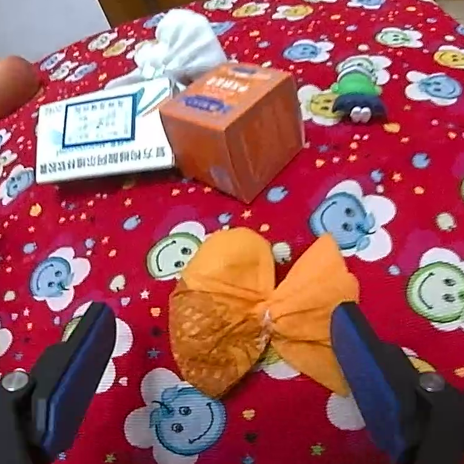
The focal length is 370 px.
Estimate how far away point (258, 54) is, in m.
0.263
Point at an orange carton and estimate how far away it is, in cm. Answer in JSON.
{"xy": [232, 128], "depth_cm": 14.4}
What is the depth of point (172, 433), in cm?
11.4
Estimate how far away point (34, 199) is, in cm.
22.7
